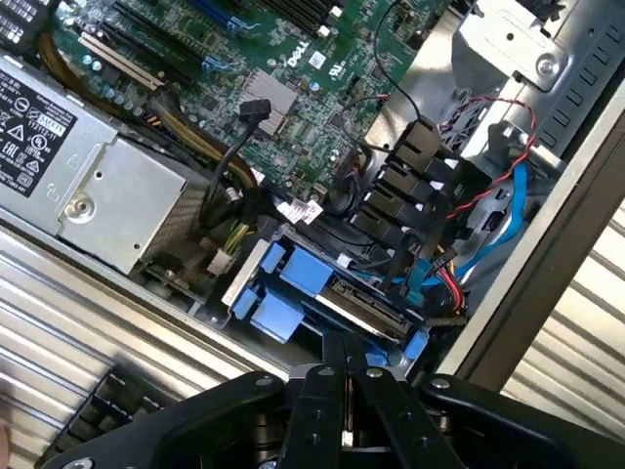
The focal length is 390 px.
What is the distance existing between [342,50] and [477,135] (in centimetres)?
15.3

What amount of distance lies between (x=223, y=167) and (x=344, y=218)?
13.9cm

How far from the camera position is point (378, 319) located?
0.244m

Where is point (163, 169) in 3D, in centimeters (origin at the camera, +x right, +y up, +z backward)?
(-8.1, 3.8, -20.9)

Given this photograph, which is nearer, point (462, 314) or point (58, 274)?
point (462, 314)

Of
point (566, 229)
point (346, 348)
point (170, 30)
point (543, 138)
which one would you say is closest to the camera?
point (346, 348)

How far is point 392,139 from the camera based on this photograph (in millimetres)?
381

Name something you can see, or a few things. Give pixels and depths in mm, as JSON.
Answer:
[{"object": "disk", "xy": [362, 304], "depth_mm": 242}, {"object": "green motherboard", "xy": [243, 60], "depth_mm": 350}, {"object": "grey power-supply box", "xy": [118, 194], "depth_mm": 208}]

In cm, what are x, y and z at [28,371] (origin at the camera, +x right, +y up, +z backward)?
(-28.1, -13.2, -37.6)

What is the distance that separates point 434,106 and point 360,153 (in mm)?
90

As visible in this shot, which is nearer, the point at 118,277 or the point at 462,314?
the point at 118,277

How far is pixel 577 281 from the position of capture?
0.414m

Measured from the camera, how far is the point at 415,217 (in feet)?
0.963

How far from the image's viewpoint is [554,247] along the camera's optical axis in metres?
0.230

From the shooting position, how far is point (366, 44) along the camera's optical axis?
0.360 metres

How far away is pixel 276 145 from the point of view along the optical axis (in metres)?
0.360

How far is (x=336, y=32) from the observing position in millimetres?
350

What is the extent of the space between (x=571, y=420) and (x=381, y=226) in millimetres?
347
